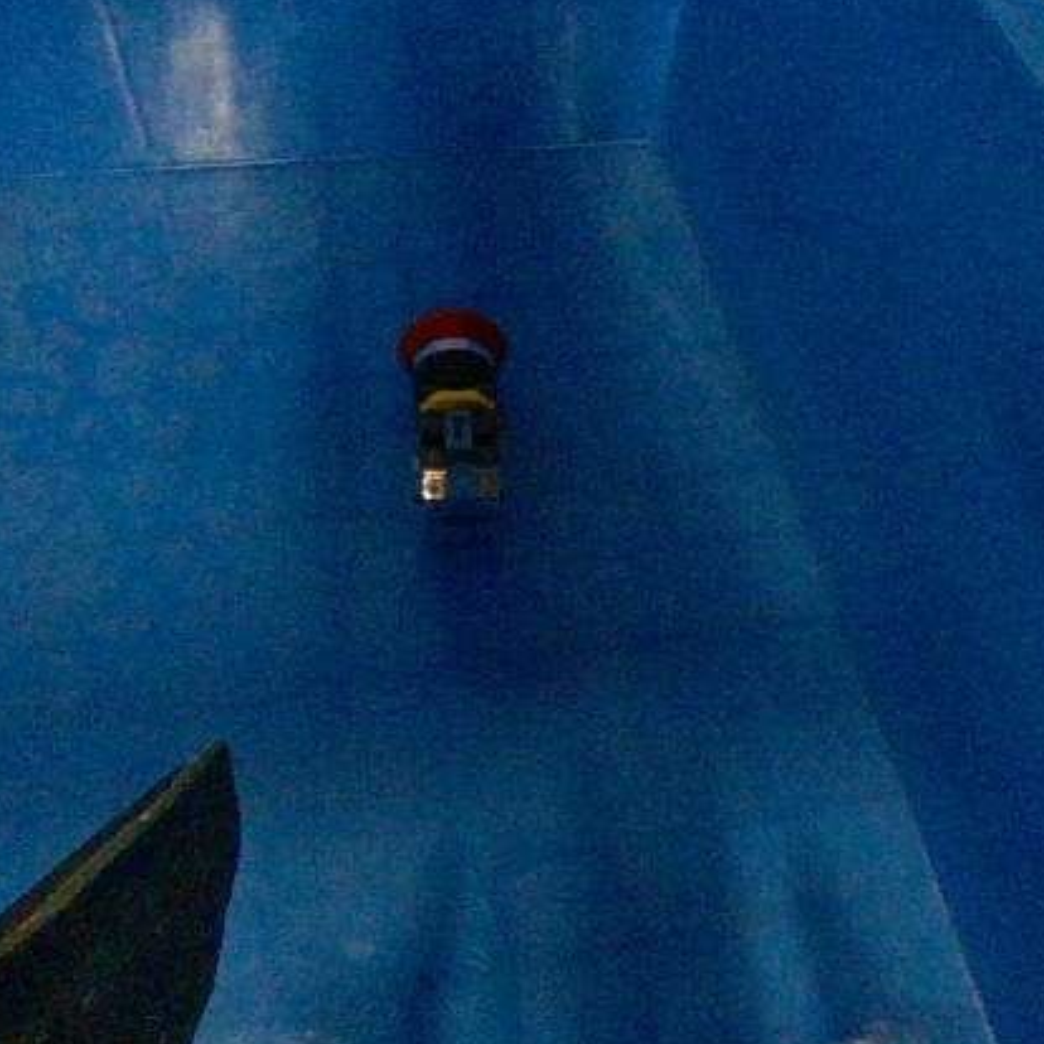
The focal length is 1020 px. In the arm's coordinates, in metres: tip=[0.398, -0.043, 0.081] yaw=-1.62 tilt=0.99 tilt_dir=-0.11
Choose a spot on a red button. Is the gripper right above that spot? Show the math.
Red button: pixel (455, 409)
Going straight down, the gripper lands at: (543, 966)
Gap right in the picture: about -0.027 m
Gap up in the picture: about 0.168 m
Picture right, in the arm's axes = (cos(yaw), sin(yaw)) = (cos(-1.62), sin(-1.62)) = (-0.049, -0.999)
Picture up, in the arm's axes = (-sin(yaw), cos(yaw)) = (0.999, -0.049)
Move = gap right * picture right + gap up * picture up = -0.027 * (-0.049, -0.999) + 0.168 * (0.999, -0.049) = (0.169, 0.019) m
Goal = tip + move = (0.398, -0.043) + (0.169, 0.019) = (0.567, -0.024) m
Distance to move = sqrt(0.169^2 + 0.019^2) = 0.170 m
Lined up (within 0.02 m)? 0.170 >= 0.02, so no
